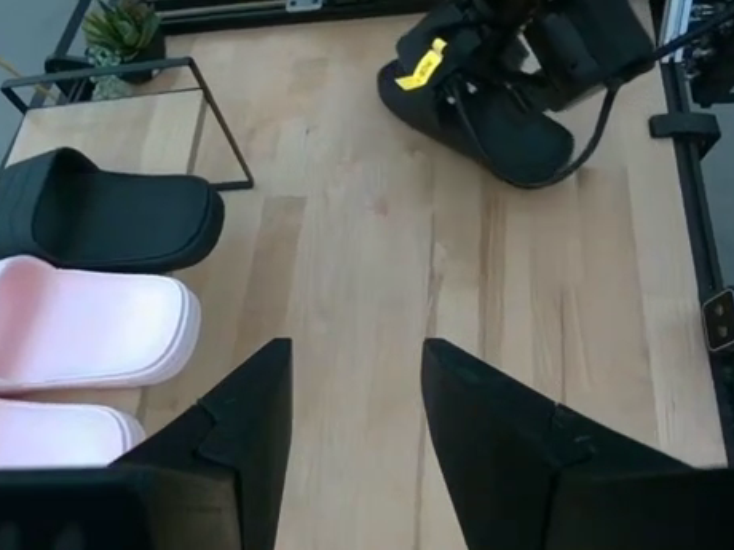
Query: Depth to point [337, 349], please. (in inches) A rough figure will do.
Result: 20
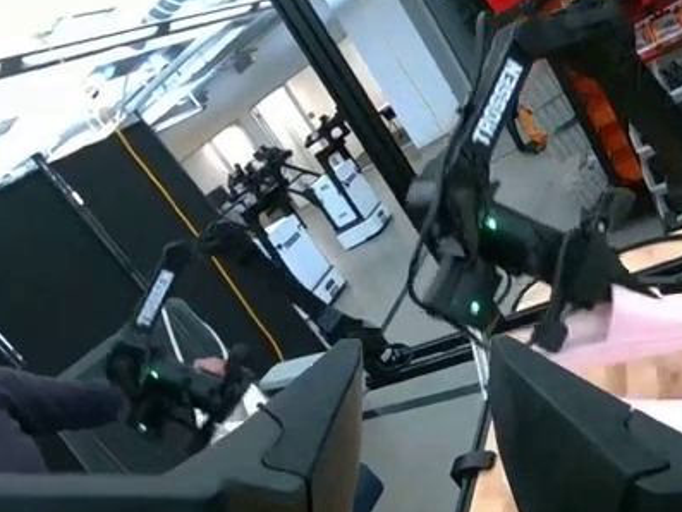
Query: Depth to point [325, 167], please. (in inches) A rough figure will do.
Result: 209
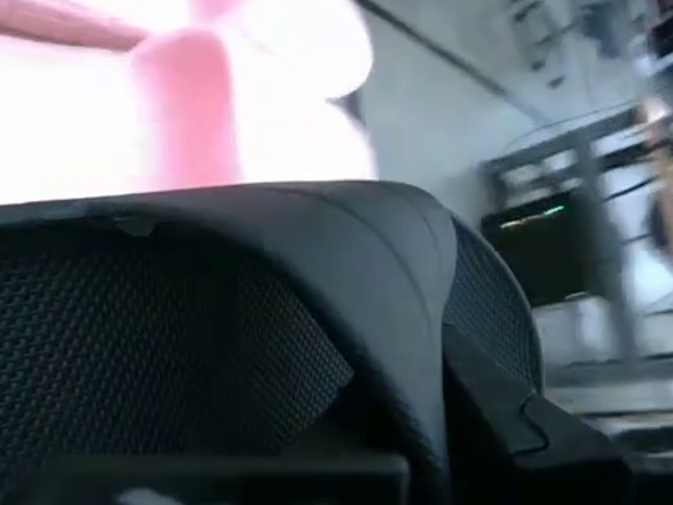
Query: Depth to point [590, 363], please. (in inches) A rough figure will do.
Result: 96
